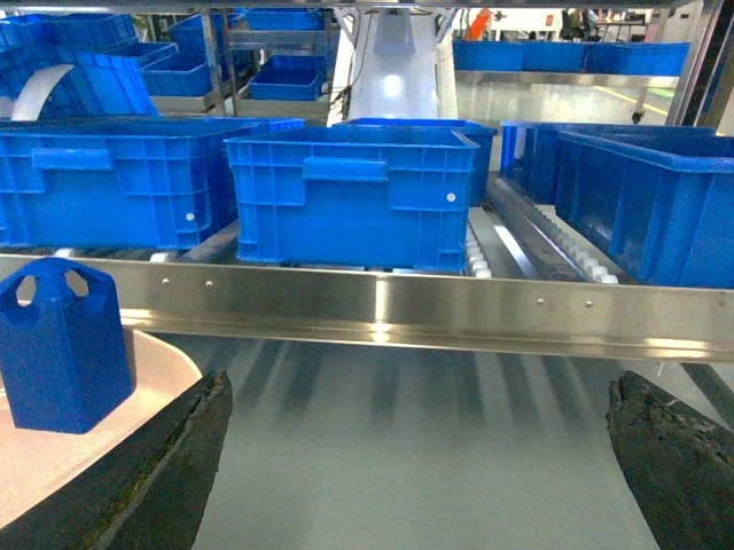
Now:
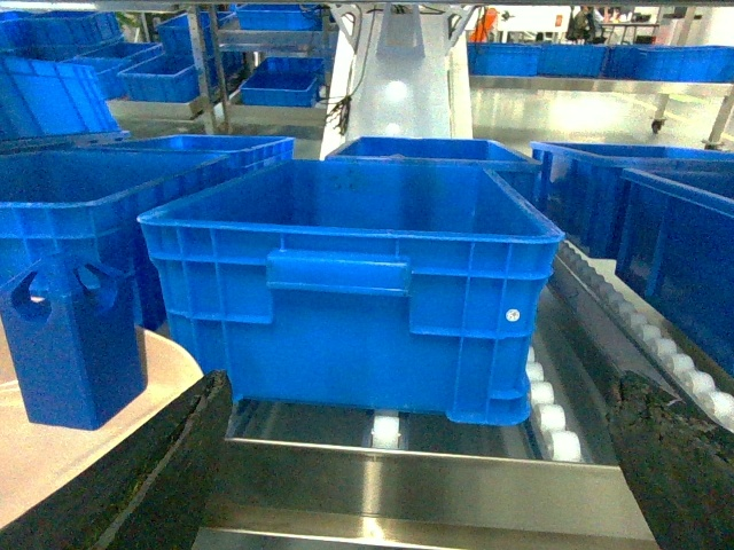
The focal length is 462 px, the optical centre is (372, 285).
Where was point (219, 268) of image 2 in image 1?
[273, 170]
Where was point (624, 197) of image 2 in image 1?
[559, 154]
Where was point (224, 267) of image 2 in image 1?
[276, 169]
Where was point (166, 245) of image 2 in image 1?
[240, 156]
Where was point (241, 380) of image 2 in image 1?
[284, 247]
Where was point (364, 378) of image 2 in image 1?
[361, 243]
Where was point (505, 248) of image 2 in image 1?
[443, 152]
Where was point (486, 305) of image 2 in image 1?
[435, 191]
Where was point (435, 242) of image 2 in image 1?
[402, 149]
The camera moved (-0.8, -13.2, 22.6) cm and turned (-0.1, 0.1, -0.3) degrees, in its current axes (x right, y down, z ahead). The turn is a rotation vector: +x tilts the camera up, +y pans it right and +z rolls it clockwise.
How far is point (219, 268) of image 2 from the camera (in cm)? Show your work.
In image 1: (273, 170)
Lens distortion: small
Corrected for the turn = (273, 170) rotated by (0.1, -0.1, 0.3) degrees = (273, 169)
Parallax in y = 169 - 268 = -99 px
Pixels from centre = 169 - 285 = -116 px
Depth = (focal length × move down - pixels from centre × move ahead) / parallax = (462 × (-13.2) - (-116) × 22.6) / (-99) = (-6098.4 - (-2621.6)) / (-99) = -3476.8 / (-99) = 35.1 cm
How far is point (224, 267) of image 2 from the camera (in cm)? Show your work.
In image 1: (276, 169)
Lens distortion: small
Corrected for the turn = (276, 169) rotated by (0.1, -0.1, 0.3) degrees = (276, 168)
Parallax in y = 168 - 267 = -99 px
Pixels from centre = 168 - 285 = -117 px
Depth = (focal length × move down - pixels from centre × move ahead) / parallax = (462 × (-13.2) - (-117) × 22.6) / (-99) = (-6098.4 - (-2644.2)) / (-99) = -3454.2 / (-99) = 34.9 cm
